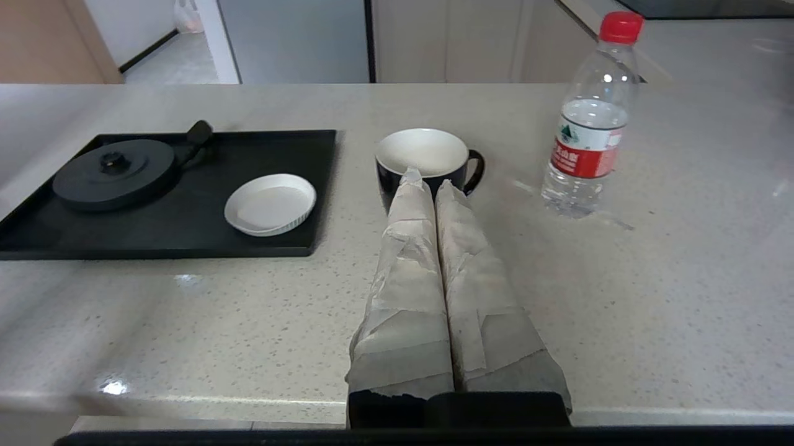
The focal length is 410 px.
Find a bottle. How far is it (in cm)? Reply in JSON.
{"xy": [602, 90], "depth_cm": 35.6}
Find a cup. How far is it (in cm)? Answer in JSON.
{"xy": [428, 149], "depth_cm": 41.7}
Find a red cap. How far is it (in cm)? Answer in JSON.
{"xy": [621, 25], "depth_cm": 32.2}
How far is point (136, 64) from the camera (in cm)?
325.5
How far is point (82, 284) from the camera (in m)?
0.39
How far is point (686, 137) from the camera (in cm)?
56.4
